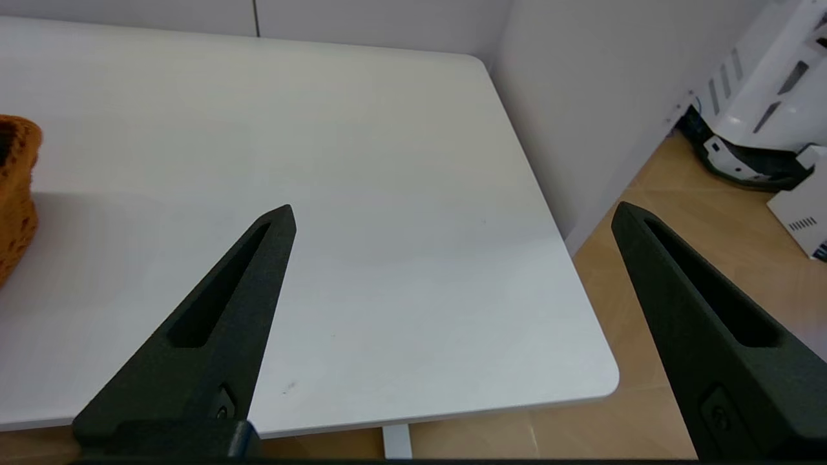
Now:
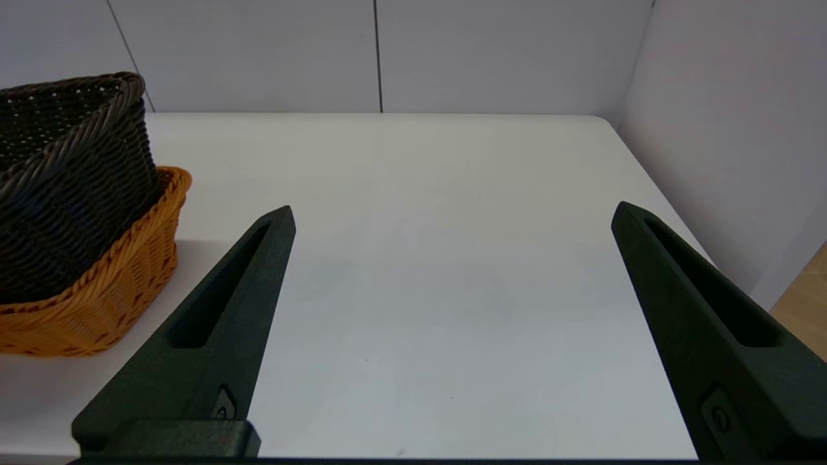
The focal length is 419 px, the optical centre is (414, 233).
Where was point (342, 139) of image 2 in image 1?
[214, 70]
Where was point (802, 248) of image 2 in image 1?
[600, 197]
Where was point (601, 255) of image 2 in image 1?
[459, 202]
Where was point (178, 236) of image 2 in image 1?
[33, 192]
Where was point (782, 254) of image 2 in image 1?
[589, 201]
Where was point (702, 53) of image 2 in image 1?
[556, 15]
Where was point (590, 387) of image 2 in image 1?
[440, 315]
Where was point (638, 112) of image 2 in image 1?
[506, 56]
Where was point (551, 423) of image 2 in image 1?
[409, 345]
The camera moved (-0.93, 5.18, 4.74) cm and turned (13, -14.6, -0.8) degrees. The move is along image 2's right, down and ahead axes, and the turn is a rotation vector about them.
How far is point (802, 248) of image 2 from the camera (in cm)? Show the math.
In image 1: (600, 197)
Lens distortion: small
Without the rotation = (600, 197) rotated by (-13, 14.6, 0.8) degrees = (750, 299)
Parallax in x = 750 − 802 = -52 px
Pixels from centre = 750 − 414 = 336 px
Depth = (focal length × move right − pixels from centre × move ahead) / parallax = (419 × (-0.93) − 336 × 4.74) / (-52) = (-389.67 − 1592.64) / (-52) = -1982.31 / (-52) = 38.1 cm
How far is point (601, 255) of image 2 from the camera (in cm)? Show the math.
In image 1: (459, 202)
Lens distortion: small
Without the rotation = (459, 202) rotated by (-13, 14.6, 0.8) degrees = (574, 301)
Parallax in y = 301 − 255 = 46 px
Pixels from centre = 301 − 233 = 68 px
Depth = (focal length × move down − pixels from centre × move ahead) / parallax = (419 × 5.18 − 68 × 4.74) / 46 = (2170.42 − 322.32) / 46 = 1848.1 / 46 = 40.2 cm
